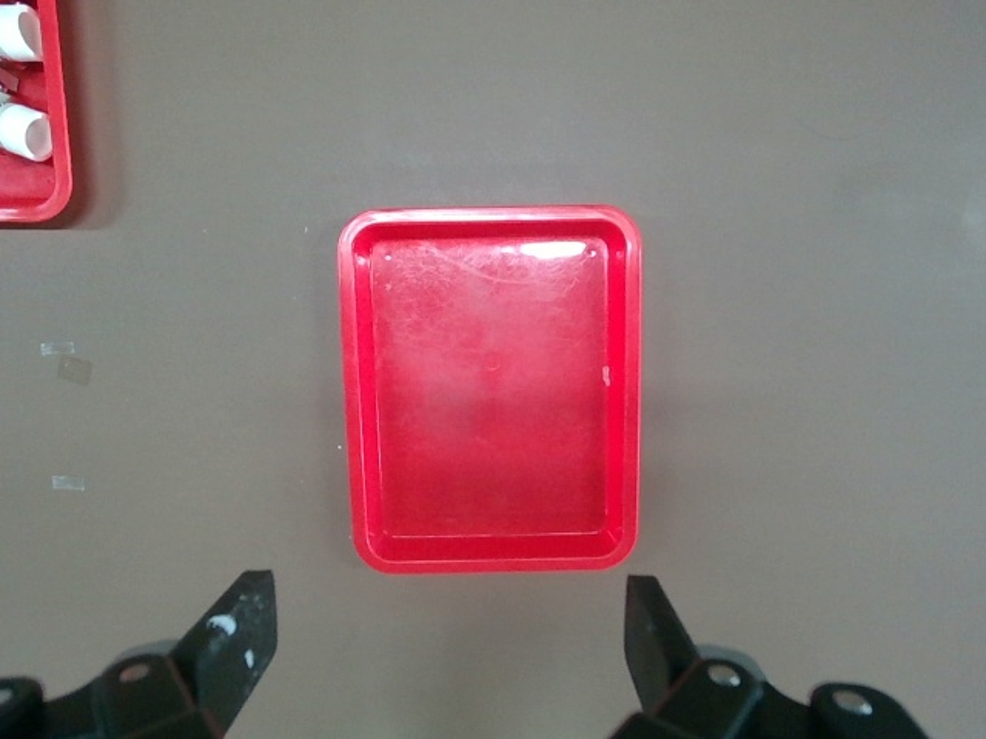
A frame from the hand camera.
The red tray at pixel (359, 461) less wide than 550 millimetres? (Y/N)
Y
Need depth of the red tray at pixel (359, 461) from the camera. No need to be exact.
I'd say 21 inches.
